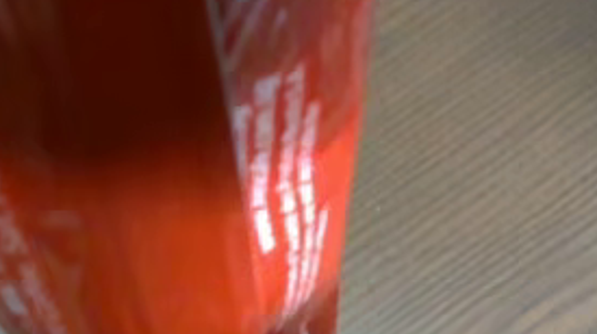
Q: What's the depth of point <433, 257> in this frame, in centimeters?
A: 29.4 cm
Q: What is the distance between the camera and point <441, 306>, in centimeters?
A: 29.2 cm
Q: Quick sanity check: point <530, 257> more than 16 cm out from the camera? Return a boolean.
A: true
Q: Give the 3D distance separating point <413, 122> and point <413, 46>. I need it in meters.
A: 0.032 m
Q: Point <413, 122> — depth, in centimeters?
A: 29.9 cm
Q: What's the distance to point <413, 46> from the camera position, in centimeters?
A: 30.4 cm
